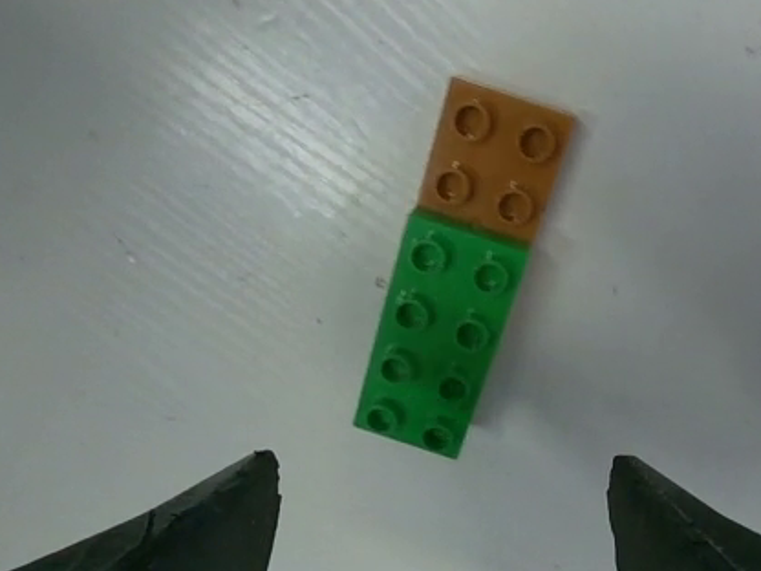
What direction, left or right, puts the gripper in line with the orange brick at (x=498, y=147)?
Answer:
right
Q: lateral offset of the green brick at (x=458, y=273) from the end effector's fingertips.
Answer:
3 millimetres right
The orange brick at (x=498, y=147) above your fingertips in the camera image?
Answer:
yes
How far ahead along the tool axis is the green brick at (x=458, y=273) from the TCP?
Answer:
about 55 millimetres
